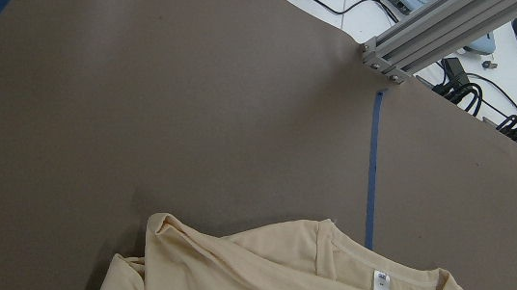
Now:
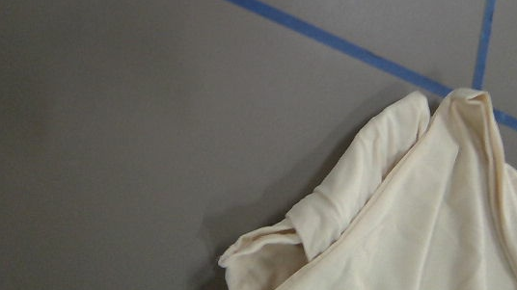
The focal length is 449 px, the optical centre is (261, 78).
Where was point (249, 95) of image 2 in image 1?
out of view
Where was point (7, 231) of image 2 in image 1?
out of view
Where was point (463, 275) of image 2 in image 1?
out of view
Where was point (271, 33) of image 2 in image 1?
out of view
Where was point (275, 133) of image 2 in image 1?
out of view
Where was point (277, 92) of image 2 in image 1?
out of view
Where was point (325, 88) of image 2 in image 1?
out of view
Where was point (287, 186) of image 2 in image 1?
out of view
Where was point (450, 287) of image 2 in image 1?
out of view
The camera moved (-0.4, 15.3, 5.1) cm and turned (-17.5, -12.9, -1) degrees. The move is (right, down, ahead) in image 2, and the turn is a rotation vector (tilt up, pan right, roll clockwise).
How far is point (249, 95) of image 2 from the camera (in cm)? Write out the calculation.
In image 1: out of view, so can't triangulate
Depth ≈ 29.1 cm
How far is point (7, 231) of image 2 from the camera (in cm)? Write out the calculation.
In image 1: out of view, so can't triangulate
Depth ≈ 23.7 cm
